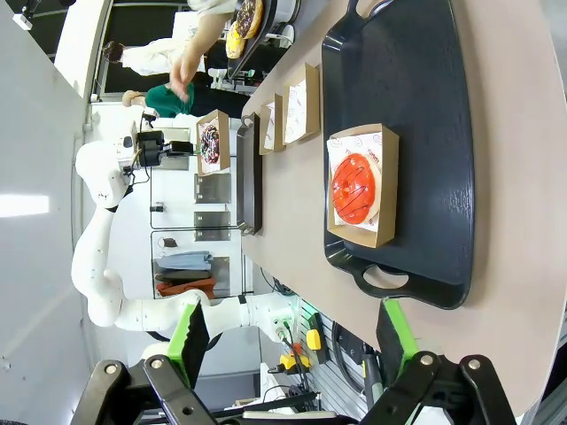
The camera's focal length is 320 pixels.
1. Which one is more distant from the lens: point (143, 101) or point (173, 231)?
Point (173, 231)
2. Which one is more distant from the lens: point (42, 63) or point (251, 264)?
Point (251, 264)
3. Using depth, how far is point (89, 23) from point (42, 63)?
1.52m
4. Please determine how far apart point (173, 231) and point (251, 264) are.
1.20m
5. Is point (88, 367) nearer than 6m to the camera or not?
Yes
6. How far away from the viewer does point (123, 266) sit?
4.09m
